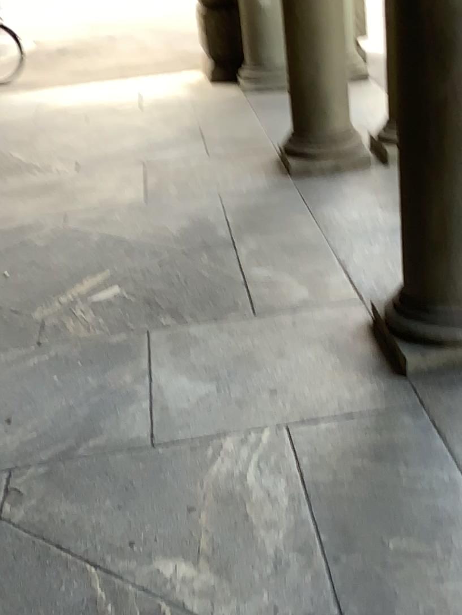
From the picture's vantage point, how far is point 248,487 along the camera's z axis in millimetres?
2843

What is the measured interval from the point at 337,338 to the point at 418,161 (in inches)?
32.0

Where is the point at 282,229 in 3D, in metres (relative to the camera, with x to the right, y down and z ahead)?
(0.28, -0.42, 4.86)

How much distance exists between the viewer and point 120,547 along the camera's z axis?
2.66 meters

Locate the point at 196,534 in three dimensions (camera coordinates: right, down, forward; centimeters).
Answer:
(-10, 67, 267)

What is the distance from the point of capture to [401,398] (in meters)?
3.19

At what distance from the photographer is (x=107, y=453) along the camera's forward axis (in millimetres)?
3129

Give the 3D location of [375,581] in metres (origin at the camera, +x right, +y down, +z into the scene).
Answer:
(0.39, 0.74, 2.39)

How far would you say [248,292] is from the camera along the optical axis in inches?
164

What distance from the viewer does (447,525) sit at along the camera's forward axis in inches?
100

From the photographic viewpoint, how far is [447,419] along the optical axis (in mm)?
3030

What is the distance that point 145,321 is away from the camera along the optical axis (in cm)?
402

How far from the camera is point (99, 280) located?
4503 millimetres
